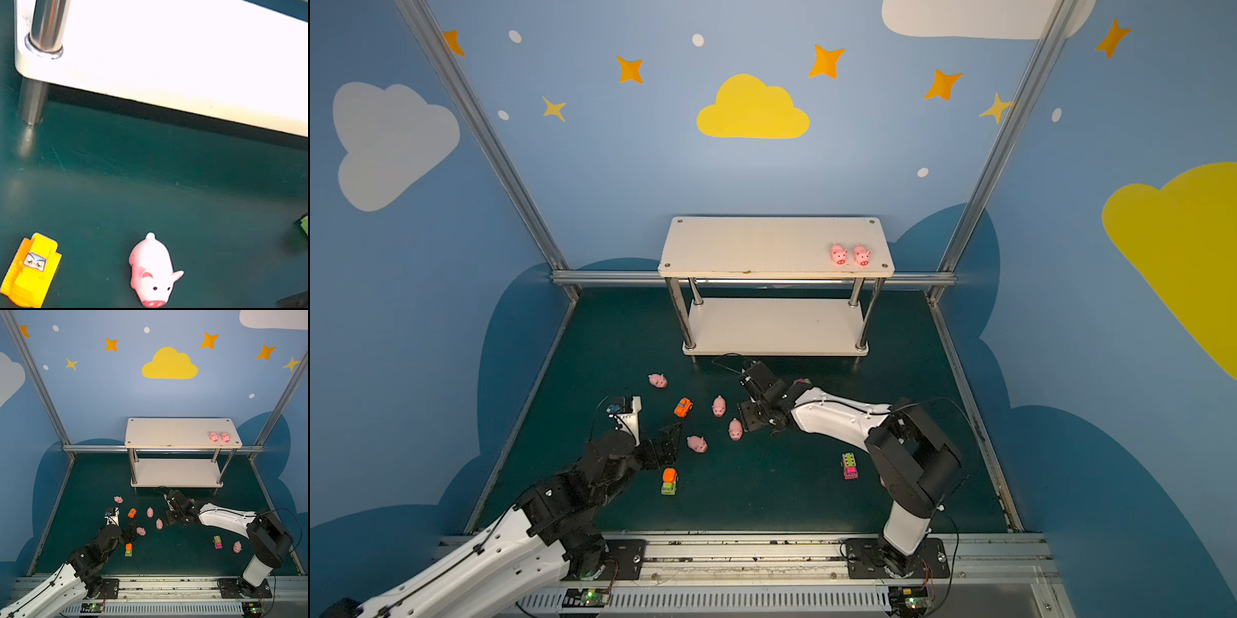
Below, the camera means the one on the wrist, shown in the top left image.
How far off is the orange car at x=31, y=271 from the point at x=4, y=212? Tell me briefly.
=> Estimated: 6.3 cm.
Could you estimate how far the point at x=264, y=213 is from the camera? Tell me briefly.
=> 38.5 cm from the camera.
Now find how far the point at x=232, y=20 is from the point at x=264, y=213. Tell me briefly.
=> 20.7 cm
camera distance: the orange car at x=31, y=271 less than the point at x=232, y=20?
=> yes
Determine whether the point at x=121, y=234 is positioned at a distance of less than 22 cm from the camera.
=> no
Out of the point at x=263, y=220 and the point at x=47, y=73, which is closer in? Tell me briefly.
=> The point at x=47, y=73, I think.
